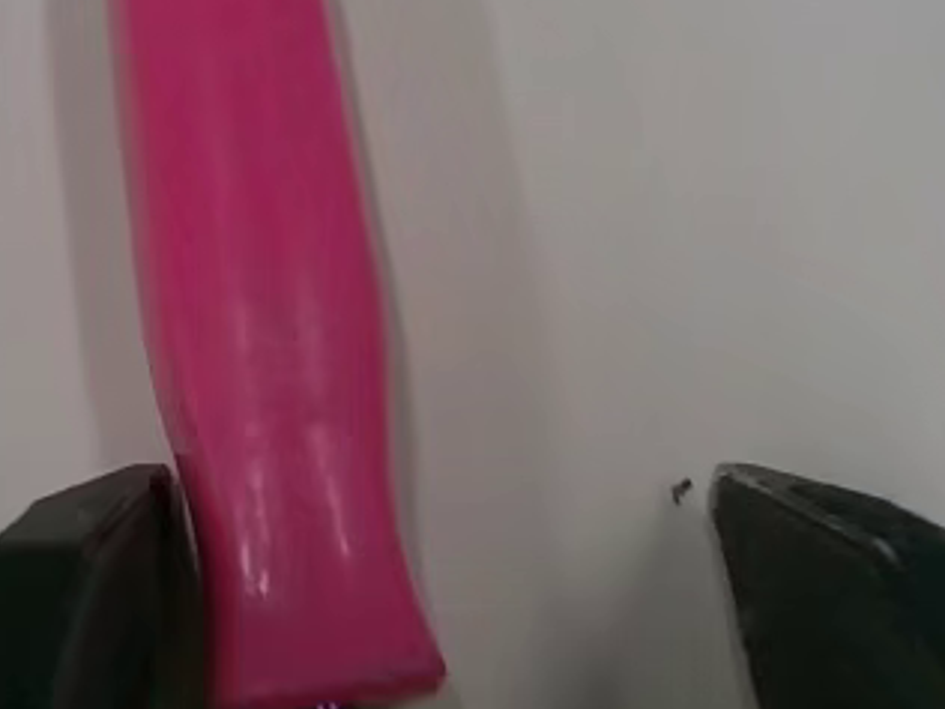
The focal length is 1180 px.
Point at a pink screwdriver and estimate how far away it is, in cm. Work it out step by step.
Pixel: (252, 327)
Edges: (181, 470), (387, 434)
Size in the image = √((387 − 181)² + (470 − 434)²) = 209 px
Real size ≈ 1.7 cm
Distance = focal length × real size / size in the image = 1180 × 1.7 / 209 = 9.6 cm
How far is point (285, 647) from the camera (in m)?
0.087
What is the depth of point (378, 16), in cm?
12.4
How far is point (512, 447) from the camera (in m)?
0.106
